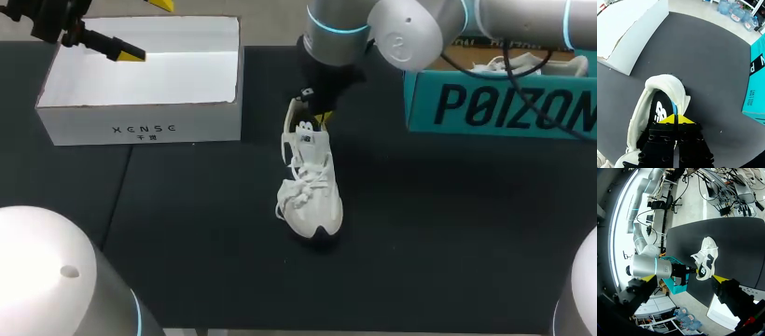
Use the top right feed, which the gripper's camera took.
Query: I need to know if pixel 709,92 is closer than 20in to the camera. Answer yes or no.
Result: yes
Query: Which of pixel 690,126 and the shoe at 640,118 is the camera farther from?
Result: the shoe at 640,118
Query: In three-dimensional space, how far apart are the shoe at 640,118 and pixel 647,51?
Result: 8in
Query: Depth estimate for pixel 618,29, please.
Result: 5in
